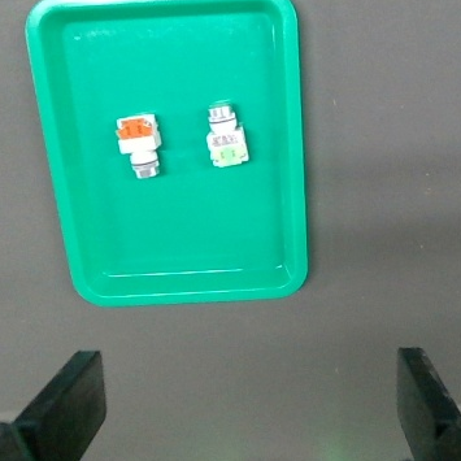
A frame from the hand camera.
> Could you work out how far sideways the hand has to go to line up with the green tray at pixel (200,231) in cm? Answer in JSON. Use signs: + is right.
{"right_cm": -8.6}
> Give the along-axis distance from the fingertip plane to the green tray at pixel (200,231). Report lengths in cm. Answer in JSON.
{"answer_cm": 41.0}
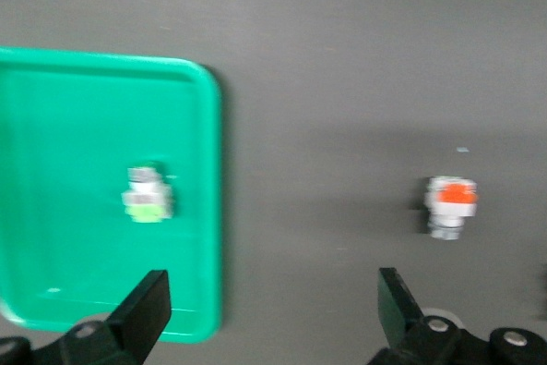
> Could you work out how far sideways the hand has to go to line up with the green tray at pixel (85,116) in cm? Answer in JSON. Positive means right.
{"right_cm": -22.3}
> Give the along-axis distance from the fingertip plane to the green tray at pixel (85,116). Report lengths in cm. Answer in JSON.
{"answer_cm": 23.2}
